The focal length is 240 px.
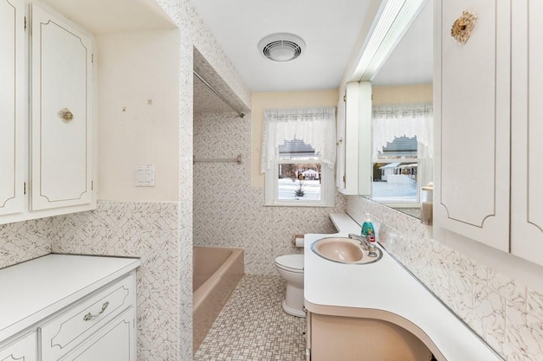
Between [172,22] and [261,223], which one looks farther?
[261,223]

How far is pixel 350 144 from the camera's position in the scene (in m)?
2.21

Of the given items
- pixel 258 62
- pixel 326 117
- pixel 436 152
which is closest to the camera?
pixel 436 152

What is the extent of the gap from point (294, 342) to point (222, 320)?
68 centimetres

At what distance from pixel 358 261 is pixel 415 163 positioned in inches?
29.3

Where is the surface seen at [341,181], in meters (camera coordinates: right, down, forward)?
(0.73, 0.01, 2.44)

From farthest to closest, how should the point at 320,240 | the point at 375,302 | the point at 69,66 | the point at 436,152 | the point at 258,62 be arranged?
the point at 258,62, the point at 320,240, the point at 69,66, the point at 375,302, the point at 436,152

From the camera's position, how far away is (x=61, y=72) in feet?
4.15

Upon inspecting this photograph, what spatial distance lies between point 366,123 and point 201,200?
2192mm

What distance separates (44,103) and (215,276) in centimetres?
183

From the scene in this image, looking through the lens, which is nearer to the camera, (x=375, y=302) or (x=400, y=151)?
(x=375, y=302)

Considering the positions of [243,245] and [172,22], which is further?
[243,245]

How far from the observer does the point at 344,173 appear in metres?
2.33

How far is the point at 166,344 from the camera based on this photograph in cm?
142

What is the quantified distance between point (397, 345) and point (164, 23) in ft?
6.52

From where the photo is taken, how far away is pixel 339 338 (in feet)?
3.29

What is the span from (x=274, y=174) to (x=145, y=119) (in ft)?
5.92

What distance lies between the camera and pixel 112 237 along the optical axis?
58.0 inches

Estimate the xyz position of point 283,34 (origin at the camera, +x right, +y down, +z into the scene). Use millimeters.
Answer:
(92, -1119, 1798)

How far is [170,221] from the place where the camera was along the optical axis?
140 cm

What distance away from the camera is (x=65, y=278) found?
46.9 inches

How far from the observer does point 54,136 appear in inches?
48.9

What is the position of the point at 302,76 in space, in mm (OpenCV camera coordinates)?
(335, -1119, 2530)
